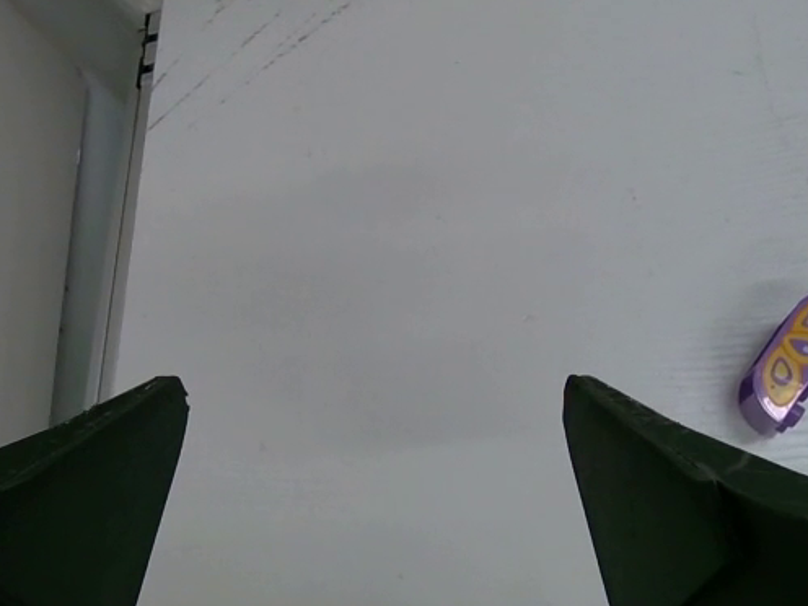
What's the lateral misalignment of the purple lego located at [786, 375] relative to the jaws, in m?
right by 0.160 m
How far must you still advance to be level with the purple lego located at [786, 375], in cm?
5.8 cm
